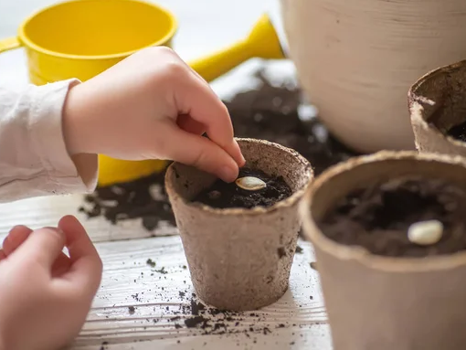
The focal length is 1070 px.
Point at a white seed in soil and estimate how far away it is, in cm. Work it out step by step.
Position in the image: (426, 232)
Edge pixels: (407, 236), (443, 228)
Size in the image = sqrt((443 - 407)**2 + (236 - 228)**2) = 37 px
Physical size ~ 1.4 cm
Depth = focal length * physical size / size in the image = 1070 * 1.4 / 37 = 40.5 cm
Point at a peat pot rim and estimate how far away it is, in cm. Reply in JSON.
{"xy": [407, 262], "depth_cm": 38.4}
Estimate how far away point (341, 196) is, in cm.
43.5
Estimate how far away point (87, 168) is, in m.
0.520
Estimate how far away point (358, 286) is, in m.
0.399
